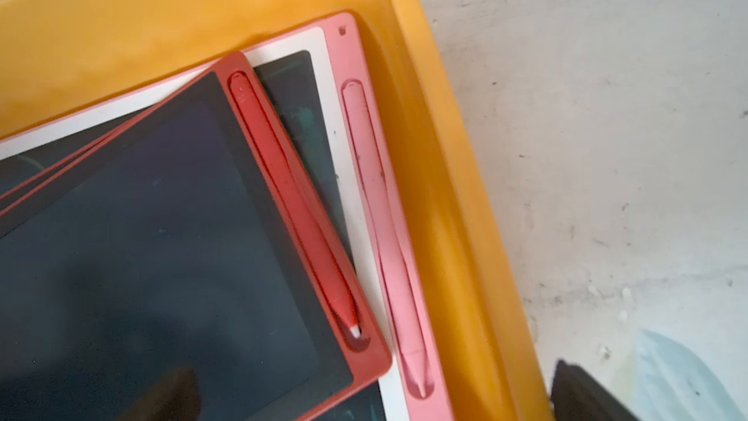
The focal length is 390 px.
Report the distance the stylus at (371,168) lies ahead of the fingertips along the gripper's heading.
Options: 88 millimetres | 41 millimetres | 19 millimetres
88 millimetres
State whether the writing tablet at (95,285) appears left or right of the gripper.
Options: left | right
left
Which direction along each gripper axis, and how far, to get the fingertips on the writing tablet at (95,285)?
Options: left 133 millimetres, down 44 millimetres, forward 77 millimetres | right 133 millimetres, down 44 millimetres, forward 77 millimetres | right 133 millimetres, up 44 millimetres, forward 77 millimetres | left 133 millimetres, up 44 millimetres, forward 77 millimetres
left 133 millimetres, down 44 millimetres, forward 77 millimetres
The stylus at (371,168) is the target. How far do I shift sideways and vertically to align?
left 3 millimetres, up 8 millimetres
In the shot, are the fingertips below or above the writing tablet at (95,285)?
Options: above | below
below
